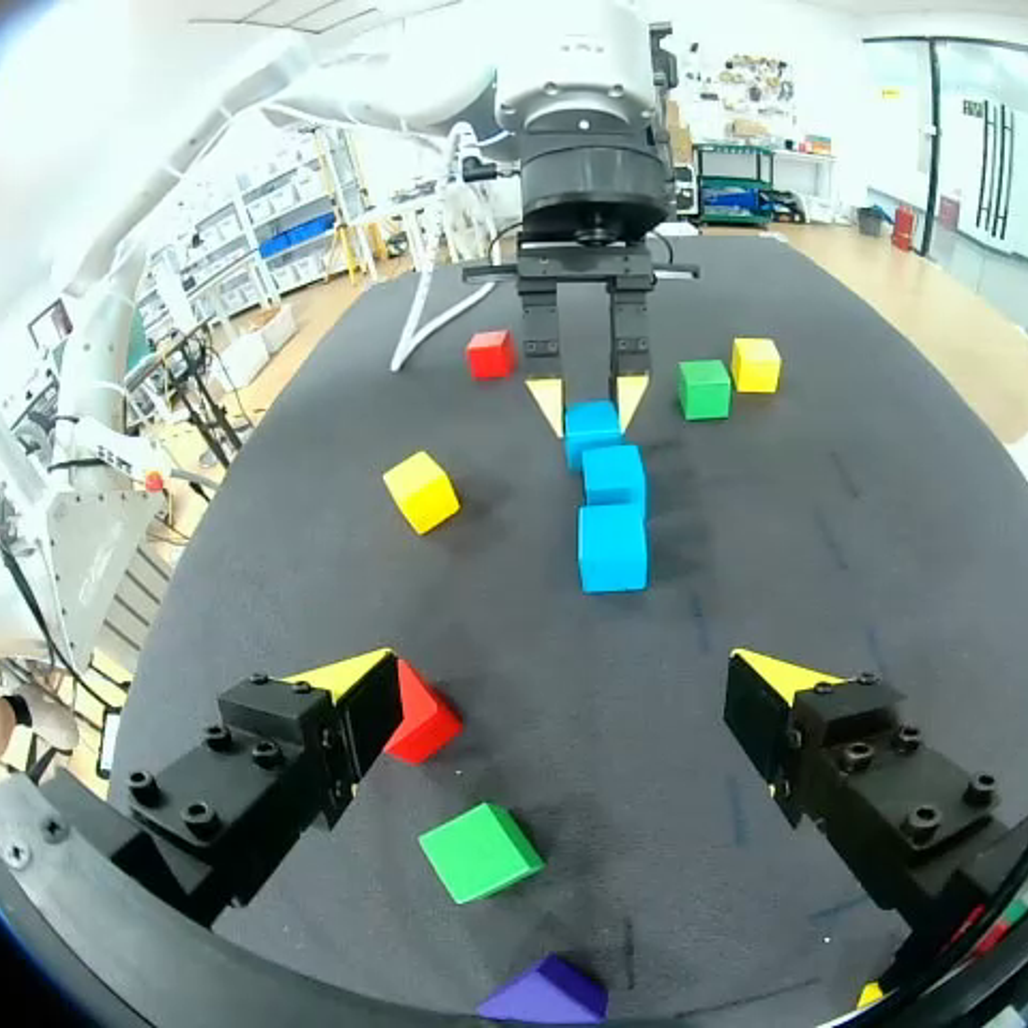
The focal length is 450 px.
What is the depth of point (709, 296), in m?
0.44
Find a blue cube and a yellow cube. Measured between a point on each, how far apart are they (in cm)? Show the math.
Blue cube: pixel (611, 530), depth ~ 20.4 cm
Yellow cube: pixel (420, 487), depth ~ 23.9 cm
Gap in the image plane ~ 10.3 cm
Depth gap = 23.9 - 20.4 = 3.5 cm
Total distance = sqrt(gap in the image plane**2 + depth gap**2) = sqrt(10.3**2 + 3.5**2) = 10.9 cm
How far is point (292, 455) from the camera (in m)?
0.33
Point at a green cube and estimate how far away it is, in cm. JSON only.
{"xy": [705, 386], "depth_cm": 28.0}
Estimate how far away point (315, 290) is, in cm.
351.0
